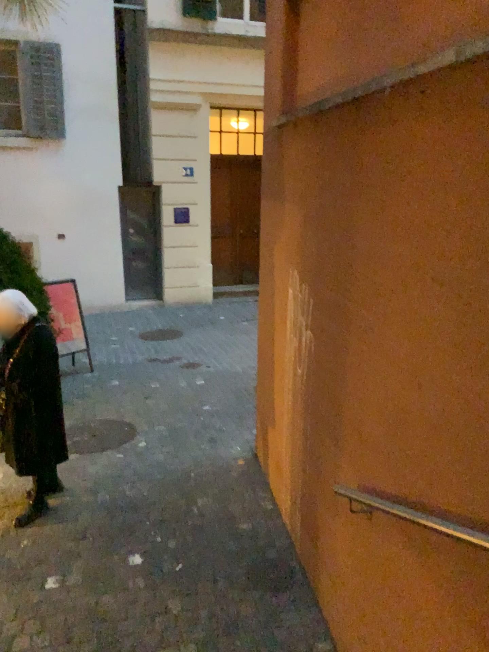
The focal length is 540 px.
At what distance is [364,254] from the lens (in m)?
2.10

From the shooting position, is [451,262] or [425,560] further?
[425,560]

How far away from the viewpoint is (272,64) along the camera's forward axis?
356 cm

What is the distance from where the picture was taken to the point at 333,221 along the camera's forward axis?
7.91ft

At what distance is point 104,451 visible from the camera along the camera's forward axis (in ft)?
14.5

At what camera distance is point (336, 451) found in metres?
2.47

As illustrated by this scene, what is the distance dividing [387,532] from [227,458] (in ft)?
8.17

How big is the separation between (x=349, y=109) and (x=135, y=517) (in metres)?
2.79

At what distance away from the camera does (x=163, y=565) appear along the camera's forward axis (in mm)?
3125

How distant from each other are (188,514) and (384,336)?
224cm

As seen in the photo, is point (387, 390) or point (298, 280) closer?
point (387, 390)

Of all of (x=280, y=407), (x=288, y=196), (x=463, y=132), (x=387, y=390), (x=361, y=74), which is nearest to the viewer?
(x=463, y=132)

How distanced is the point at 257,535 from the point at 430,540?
1.93 meters

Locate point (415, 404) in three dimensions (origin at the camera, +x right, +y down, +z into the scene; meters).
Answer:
(0.55, 0.28, 1.74)

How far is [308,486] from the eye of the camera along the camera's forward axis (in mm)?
2959

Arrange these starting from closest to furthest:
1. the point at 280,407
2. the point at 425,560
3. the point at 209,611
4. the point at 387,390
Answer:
the point at 425,560 → the point at 387,390 → the point at 209,611 → the point at 280,407

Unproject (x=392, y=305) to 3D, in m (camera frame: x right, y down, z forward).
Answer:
(0.52, -0.05, 1.88)

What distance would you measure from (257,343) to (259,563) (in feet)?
4.98

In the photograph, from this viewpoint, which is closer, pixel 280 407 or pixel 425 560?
pixel 425 560

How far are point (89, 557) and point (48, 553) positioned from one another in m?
0.26

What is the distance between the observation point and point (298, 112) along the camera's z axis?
2.88m

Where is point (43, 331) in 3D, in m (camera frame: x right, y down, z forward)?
(-1.30, 0.08, 3.51)

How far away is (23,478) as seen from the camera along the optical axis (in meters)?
3.89
